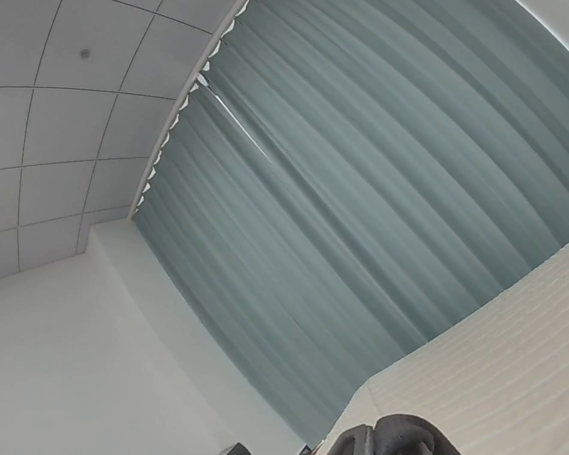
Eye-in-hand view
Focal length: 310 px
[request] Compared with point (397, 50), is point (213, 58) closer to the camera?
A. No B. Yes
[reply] A. No
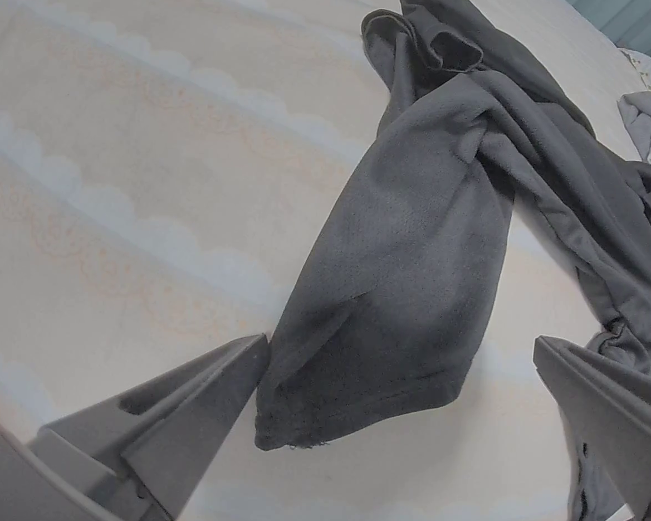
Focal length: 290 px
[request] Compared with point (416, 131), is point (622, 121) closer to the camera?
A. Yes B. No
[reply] B. No
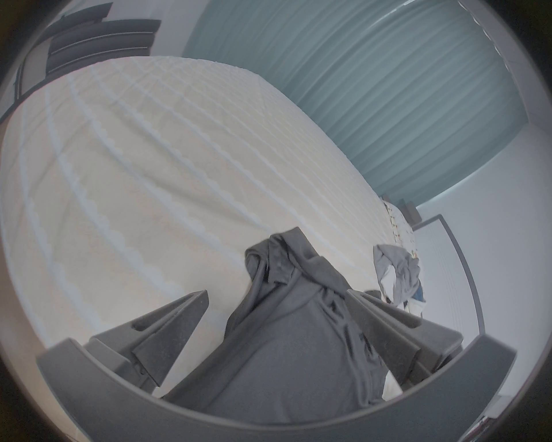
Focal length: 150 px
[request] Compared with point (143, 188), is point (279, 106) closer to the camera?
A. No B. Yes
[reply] A. No
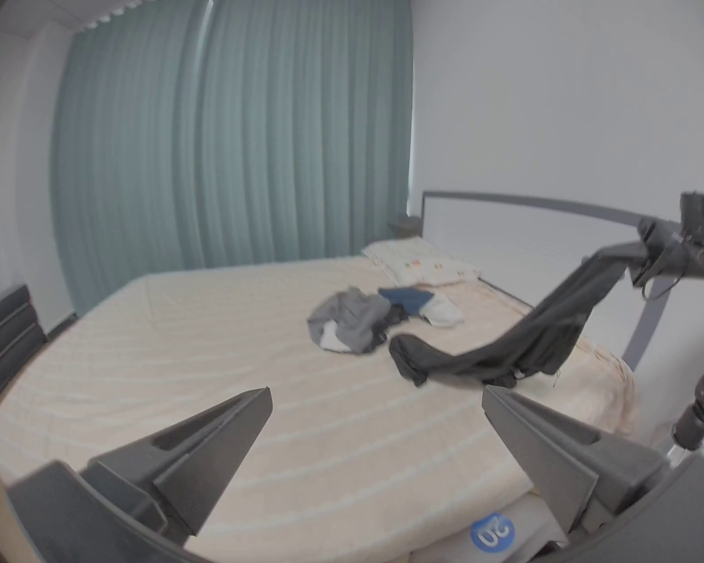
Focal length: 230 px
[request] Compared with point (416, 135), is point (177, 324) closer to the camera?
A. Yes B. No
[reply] A. Yes
